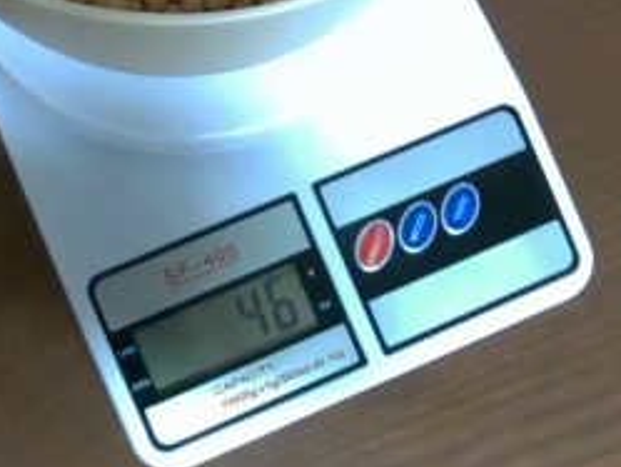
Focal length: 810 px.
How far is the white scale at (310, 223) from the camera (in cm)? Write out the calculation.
Actual size ≈ 15.1 cm
Edges: (46, 238), (501, 46)
Size in the image = sqrt((501 - 46)^2 + (238 - 46)^2) = 494 px
Depth = focal length * actual size / size in the image = 810 * 15.1 / 494 = 24.8 cm
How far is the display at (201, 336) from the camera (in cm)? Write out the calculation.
Actual size ≈ 5.1 cm
Edges: (145, 360), (304, 295)
Size in the image = sqrt((304 - 145)^2 + (360 - 295)^2) = 172 px
Depth = focal length * actual size / size in the image = 810 * 5.1 / 172 = 24.0 cm
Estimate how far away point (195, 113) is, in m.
0.232
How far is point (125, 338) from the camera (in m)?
0.238
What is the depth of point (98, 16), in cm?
16.2
